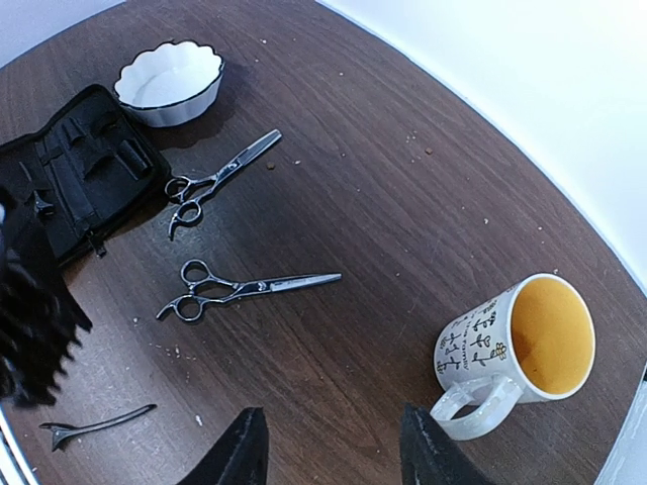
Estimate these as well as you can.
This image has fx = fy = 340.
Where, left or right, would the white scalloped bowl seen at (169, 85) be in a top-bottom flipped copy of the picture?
left

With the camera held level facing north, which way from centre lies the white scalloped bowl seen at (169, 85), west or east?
west

